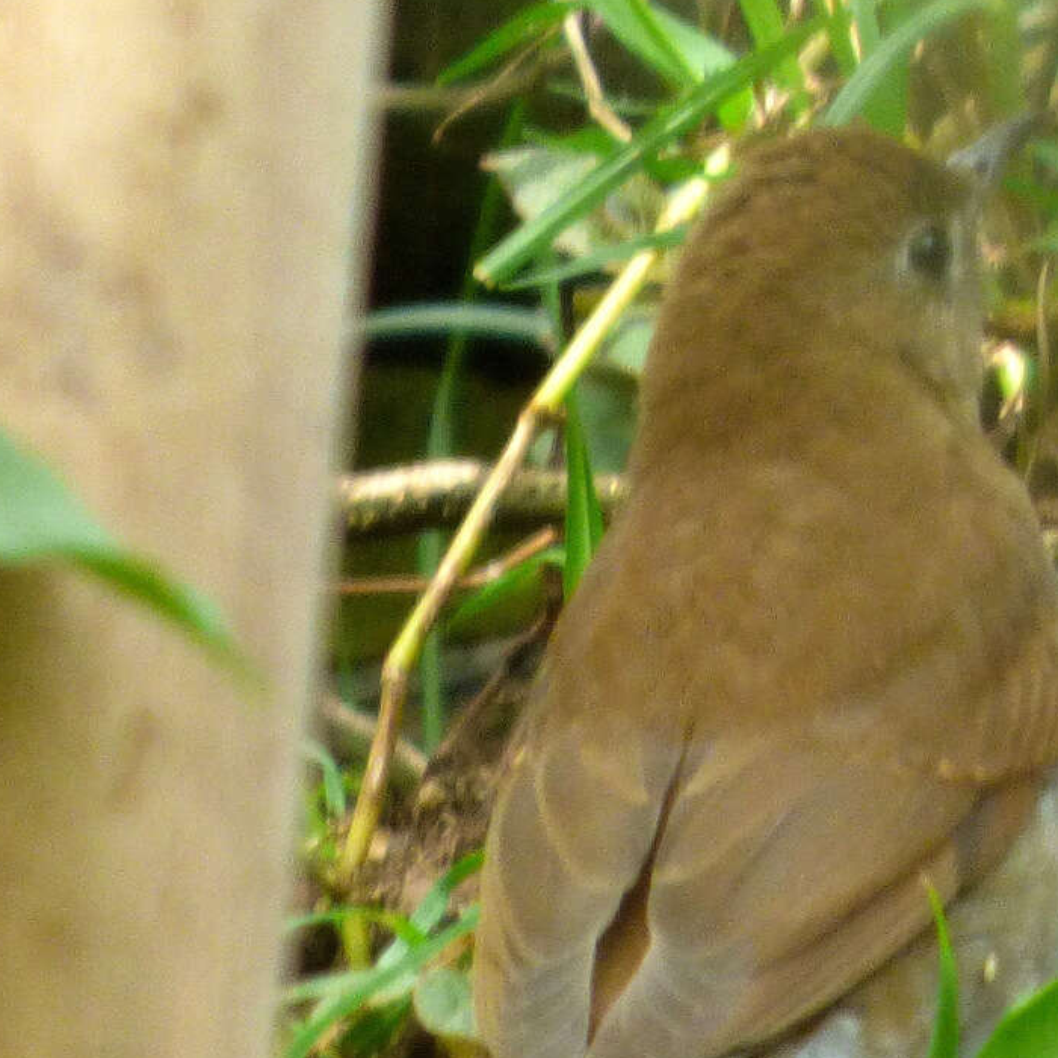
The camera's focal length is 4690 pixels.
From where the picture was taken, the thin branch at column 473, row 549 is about 74 centimetres away.
